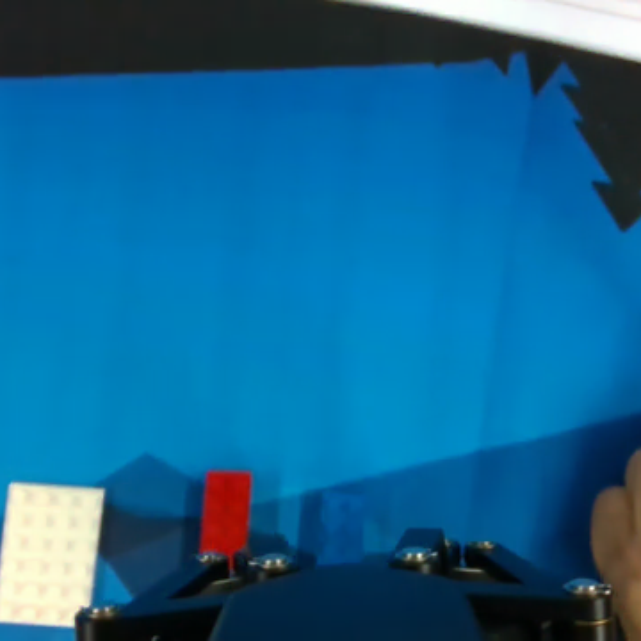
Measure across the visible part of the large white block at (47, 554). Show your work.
True size ≈ 3.2 cm
Endpoints: (1, 550), (95, 560)
Size in the image = √((95 − 1)² + (560 − 550)²) = 95 px
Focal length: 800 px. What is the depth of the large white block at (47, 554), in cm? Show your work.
Depth = focal length × true size / size in the image = 800 × 3.2 / 95 = 26.9 cm
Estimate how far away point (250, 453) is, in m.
0.295
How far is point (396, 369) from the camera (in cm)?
30.2
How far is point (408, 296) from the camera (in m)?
0.304
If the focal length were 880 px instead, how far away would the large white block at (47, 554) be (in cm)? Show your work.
Depth = focal length × true size / size in the image = 880 × 3.2 / 95 = 29.6 cm
